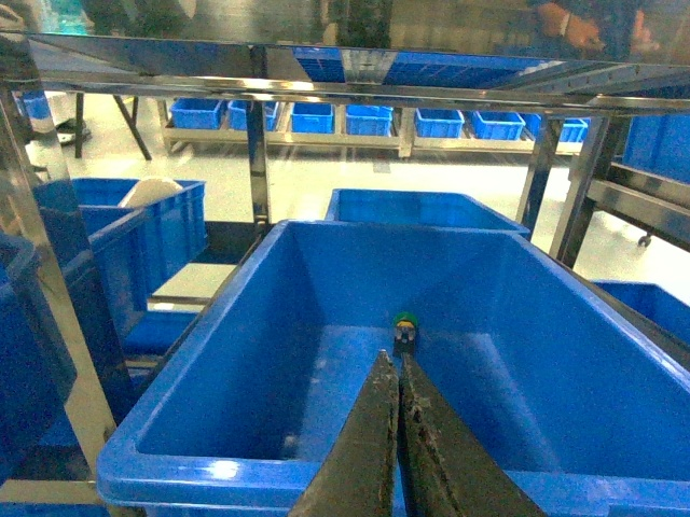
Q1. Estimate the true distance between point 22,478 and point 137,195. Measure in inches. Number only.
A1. 27.2

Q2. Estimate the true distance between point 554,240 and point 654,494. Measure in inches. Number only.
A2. 38.8

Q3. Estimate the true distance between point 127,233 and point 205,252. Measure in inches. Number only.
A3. 18.5

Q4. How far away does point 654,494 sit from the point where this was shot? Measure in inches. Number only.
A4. 7.9

